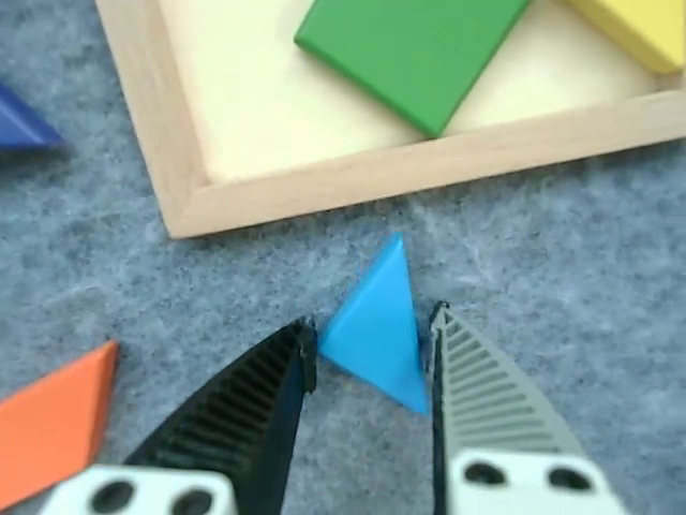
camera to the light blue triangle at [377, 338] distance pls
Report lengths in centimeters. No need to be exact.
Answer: Depth: 11 centimeters.
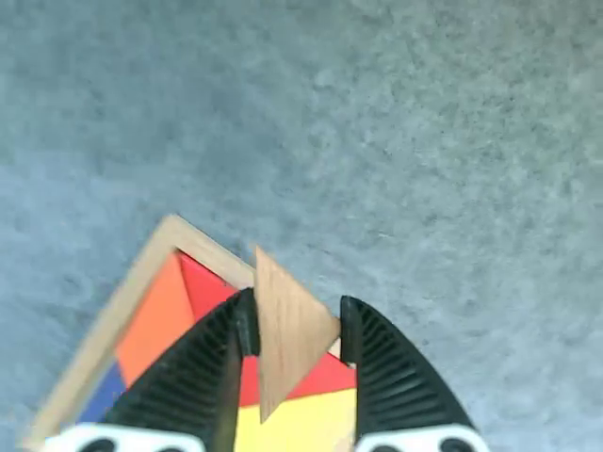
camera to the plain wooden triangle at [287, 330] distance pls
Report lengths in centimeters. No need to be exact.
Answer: Depth: 12 centimeters.
